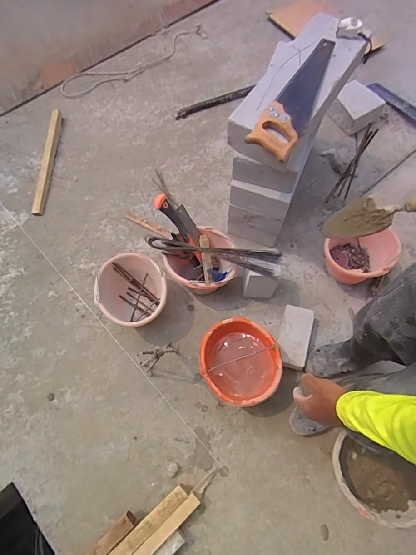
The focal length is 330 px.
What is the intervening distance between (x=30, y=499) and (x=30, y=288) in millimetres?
703

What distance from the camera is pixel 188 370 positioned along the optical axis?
1154 mm

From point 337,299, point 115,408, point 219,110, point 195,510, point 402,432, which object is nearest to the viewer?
point 402,432

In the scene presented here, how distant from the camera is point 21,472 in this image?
1023 mm

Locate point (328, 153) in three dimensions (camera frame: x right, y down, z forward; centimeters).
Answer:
(54.4, -56.1, 150.9)

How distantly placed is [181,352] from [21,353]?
567mm

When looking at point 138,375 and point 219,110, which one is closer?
point 138,375

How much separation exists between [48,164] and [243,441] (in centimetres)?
141.3

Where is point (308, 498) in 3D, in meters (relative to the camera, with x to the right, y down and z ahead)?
(0.313, 0.685, 1.035)

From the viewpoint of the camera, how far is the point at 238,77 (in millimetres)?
1733

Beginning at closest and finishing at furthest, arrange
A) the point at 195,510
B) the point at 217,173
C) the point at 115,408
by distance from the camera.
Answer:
the point at 195,510 → the point at 115,408 → the point at 217,173

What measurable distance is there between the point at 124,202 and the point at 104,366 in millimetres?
686

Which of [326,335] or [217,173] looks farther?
[217,173]

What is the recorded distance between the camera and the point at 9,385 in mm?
1129

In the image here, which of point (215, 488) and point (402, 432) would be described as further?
point (215, 488)

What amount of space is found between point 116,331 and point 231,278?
0.46 m

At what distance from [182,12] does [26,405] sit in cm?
211.1

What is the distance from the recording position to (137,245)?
1.35 m

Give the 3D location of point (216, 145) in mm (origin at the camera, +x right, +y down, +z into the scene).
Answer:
(41, -615, 1553)

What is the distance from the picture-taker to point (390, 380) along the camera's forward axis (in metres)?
0.59

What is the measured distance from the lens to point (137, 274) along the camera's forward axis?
118.3 cm

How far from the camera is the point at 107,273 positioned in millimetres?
1164

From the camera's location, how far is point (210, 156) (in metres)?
1.53
